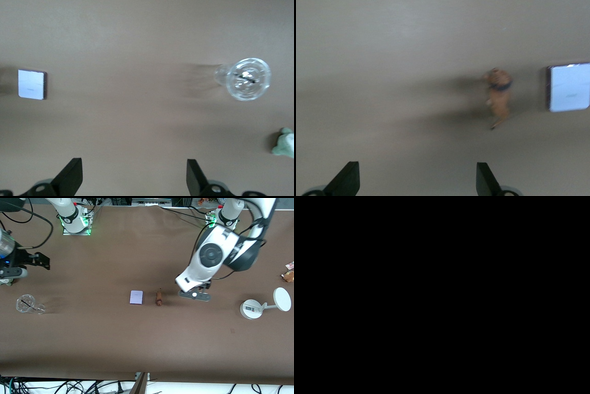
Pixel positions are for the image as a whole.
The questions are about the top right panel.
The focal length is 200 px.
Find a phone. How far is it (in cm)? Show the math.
Pixel: (569, 87)
Endpoints: (568, 64), (569, 110)
Apparent size = √((569 - 568)² + (110 - 64)²) = 46 px
Actual size ≈ 8.9 cm
Distance = focal length × actual size / apparent size = 200 × 8.9 / 46 = 38.7 cm
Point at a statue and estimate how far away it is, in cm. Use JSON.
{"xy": [497, 96], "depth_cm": 33.8}
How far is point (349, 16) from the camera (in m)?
0.358
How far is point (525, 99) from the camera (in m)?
0.383
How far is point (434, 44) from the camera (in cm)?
36.5
